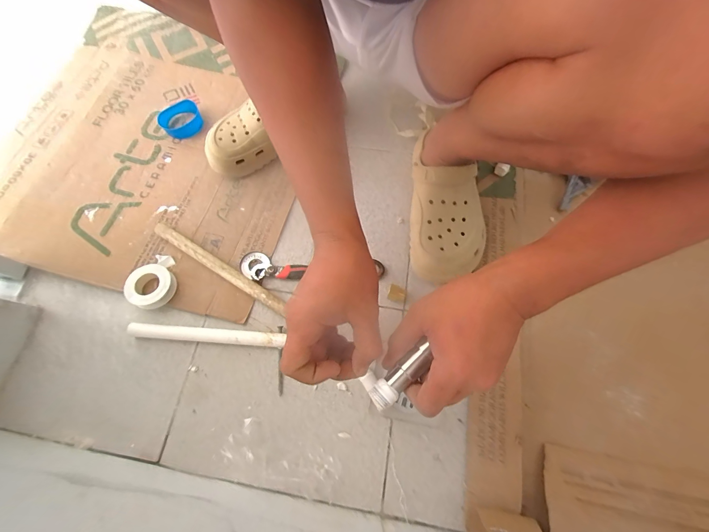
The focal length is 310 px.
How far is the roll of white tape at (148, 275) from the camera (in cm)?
48.4
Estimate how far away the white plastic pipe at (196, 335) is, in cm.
46.1
